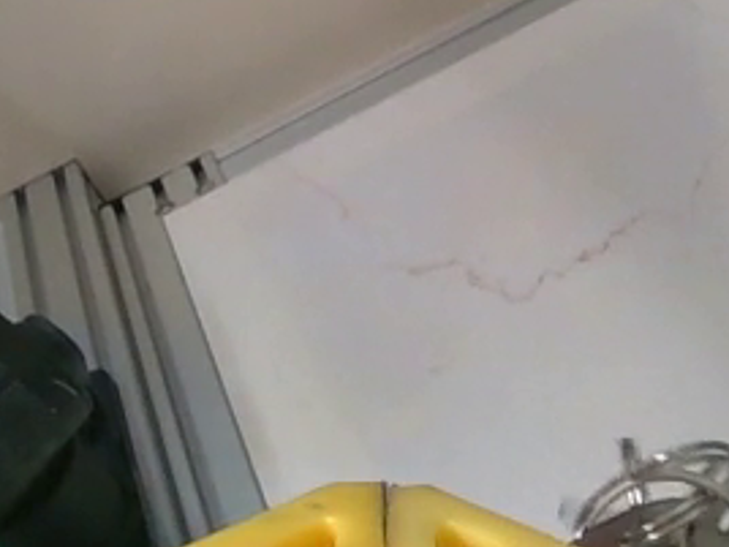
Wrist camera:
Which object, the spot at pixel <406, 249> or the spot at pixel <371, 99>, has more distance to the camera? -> the spot at pixel <371, 99>
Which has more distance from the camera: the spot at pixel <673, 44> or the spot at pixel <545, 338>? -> the spot at pixel <673, 44>
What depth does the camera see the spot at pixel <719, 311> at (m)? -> ~0.495 meters
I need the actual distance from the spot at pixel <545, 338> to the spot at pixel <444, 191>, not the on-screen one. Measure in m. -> ~0.127 meters
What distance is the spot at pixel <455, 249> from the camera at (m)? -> ~0.577 meters
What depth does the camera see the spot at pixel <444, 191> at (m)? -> ~0.610 meters
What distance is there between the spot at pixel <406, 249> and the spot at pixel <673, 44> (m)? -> ~0.207 meters
